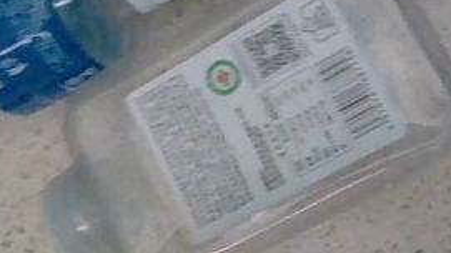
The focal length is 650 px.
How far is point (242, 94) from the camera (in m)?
0.229
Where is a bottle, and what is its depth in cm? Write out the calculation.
Position in the image: (233, 133)
Edge pixels: (53, 233), (428, 25)
Size in pixels = sqrt((428 - 53)^2 + (233 - 25)^2) = 429 px
Physical size ≈ 15.9 cm
Depth = focal length * physical size / size in pixels = 650 * 15.9 / 429 = 24.1 cm
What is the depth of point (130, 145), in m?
0.236
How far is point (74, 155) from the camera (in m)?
0.241
